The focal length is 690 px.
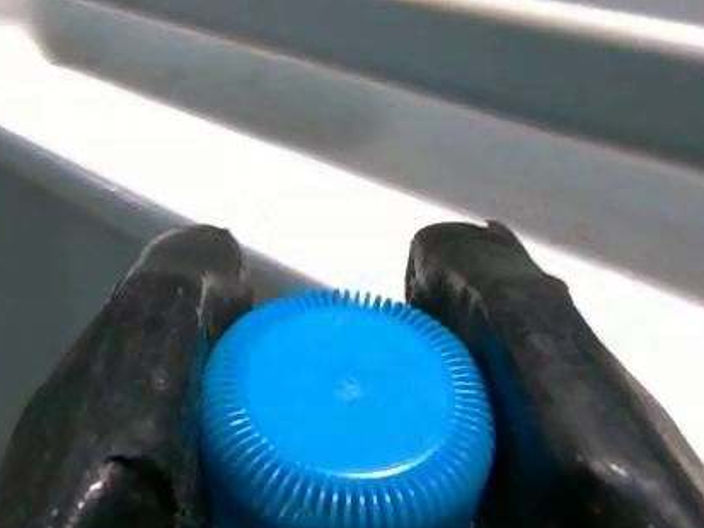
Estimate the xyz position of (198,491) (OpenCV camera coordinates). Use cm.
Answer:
(-1.4, 2.1, 6.4)

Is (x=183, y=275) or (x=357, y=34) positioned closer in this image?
(x=183, y=275)

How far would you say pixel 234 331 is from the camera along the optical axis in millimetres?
73

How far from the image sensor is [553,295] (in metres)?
0.07

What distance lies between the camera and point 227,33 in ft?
0.44

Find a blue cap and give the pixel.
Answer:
(345, 440)

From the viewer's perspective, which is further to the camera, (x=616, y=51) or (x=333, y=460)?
(x=616, y=51)

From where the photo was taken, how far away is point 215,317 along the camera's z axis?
75 mm

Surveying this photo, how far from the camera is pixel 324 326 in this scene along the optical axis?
0.244 feet

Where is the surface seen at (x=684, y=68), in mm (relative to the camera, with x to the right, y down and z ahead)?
(42, -25, 90)

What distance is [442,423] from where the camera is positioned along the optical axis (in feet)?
0.22

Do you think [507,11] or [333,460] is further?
[507,11]

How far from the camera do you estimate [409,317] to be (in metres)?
0.08

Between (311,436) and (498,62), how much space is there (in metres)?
0.06

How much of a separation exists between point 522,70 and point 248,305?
5.2cm

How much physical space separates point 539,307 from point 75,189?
5.06 inches

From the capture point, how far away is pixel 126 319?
2.61 inches

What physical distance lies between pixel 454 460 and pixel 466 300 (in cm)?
1.9
